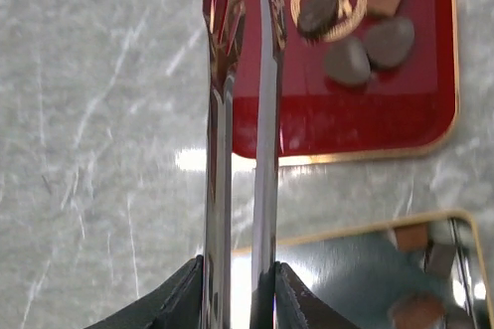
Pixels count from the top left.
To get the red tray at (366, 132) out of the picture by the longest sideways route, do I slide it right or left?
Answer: left
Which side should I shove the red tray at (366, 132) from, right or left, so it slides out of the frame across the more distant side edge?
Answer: right
